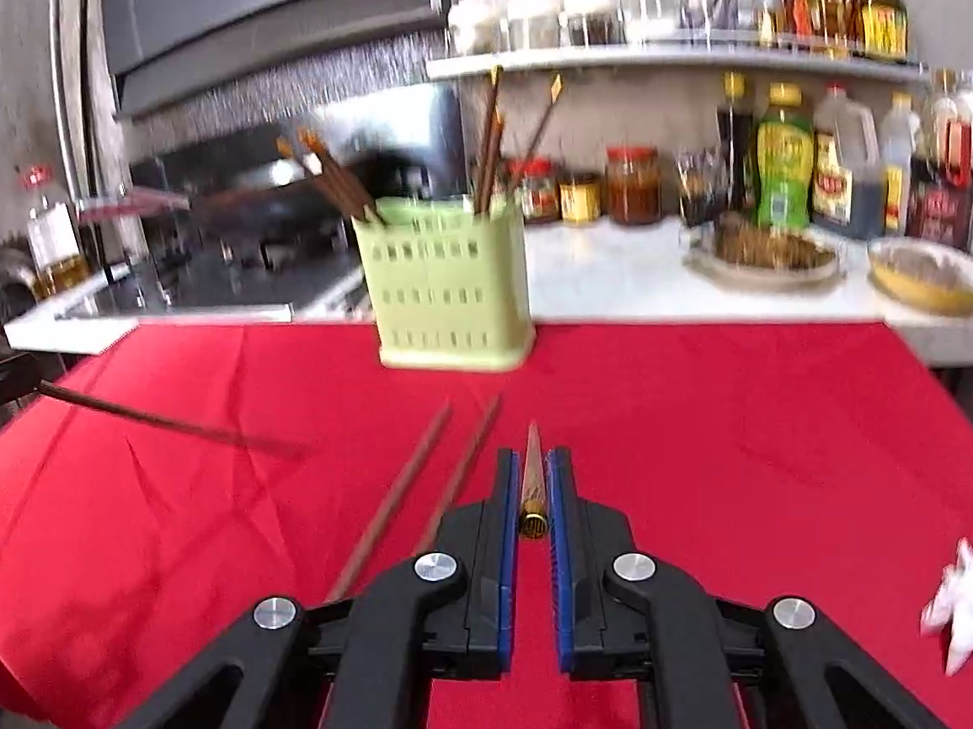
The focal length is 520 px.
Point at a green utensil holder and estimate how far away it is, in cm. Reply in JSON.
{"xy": [446, 276], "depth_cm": 42.5}
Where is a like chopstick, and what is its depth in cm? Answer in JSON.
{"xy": [390, 504], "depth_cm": 30.4}
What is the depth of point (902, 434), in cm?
30.8
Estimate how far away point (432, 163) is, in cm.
91.4
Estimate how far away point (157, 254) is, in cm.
88.9
